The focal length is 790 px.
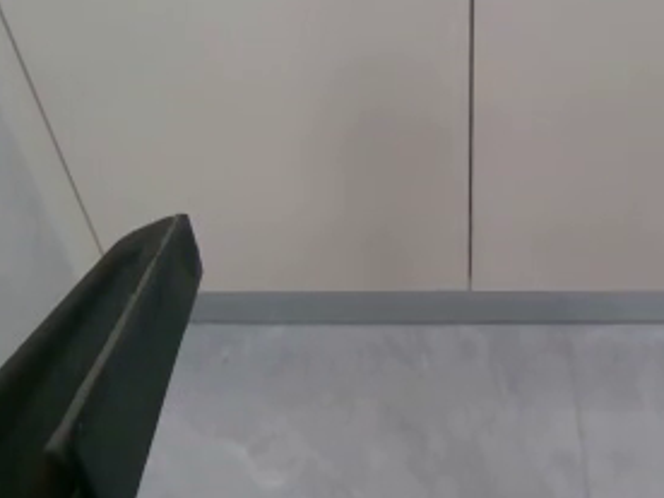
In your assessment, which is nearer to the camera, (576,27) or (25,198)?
(576,27)

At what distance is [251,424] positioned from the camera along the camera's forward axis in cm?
94.0

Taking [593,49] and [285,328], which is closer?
[593,49]

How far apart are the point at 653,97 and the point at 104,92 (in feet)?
1.692

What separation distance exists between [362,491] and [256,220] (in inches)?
12.56

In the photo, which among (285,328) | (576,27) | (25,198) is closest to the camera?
(576,27)

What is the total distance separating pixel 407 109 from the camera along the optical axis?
745 millimetres

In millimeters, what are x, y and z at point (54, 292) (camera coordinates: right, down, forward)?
(-296, 47, 885)

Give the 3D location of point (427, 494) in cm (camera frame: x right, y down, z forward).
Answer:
(10.5, 26.9, 84.1)

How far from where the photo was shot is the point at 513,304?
988 millimetres

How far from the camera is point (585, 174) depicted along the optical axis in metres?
0.771

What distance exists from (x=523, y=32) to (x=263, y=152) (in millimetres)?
281

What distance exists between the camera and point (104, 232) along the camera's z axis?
0.896m

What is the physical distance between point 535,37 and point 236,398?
557 mm

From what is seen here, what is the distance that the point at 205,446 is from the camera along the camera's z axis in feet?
3.033

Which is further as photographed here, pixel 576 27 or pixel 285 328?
pixel 285 328

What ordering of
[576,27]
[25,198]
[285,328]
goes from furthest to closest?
[285,328]
[25,198]
[576,27]

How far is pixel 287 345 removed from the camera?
1.027m

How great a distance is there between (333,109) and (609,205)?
30.5cm

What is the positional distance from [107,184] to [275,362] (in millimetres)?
310

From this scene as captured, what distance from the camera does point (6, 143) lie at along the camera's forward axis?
0.799 metres

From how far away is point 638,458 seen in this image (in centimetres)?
83.7

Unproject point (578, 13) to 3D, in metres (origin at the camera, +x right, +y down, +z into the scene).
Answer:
(0.213, -0.204, 0.658)
